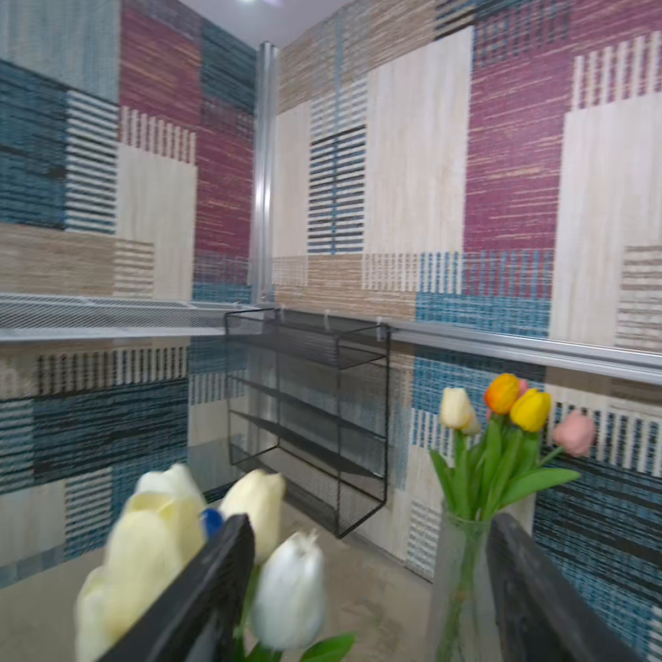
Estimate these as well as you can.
If the wrist camera were aimed at the white tulip seen at (289, 594), which way should it pan to aim at the yellow tulip seen at (528, 415), left or right? Answer in JSON. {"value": "right"}
A gripper starting at the camera moves straight at a fixed speed. Which of the yellow tulip seen at (528, 415) or the white tulip seen at (289, 594) takes more time to reach? Answer in JSON. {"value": "the yellow tulip"}
Suppose a sound pulse were emitted from the camera. Which would it hit later, the yellow tulip seen at (528, 415) or the white tulip seen at (289, 594)? Answer in JSON. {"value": "the yellow tulip"}
From the camera's view, is it untrue that the white tulip seen at (289, 594) is not to the left of the yellow tulip seen at (528, 415)? Answer in JSON. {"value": "yes"}
If I poke the tulip leaf seen at (539, 479) on its right side, will it slide toward the centre of the photo? Answer in JSON. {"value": "yes"}
Scanning this photo from bottom to top, which do you reach first, the yellow tulip seen at (528, 415) or the white tulip seen at (289, 594)? Answer in JSON. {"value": "the white tulip"}
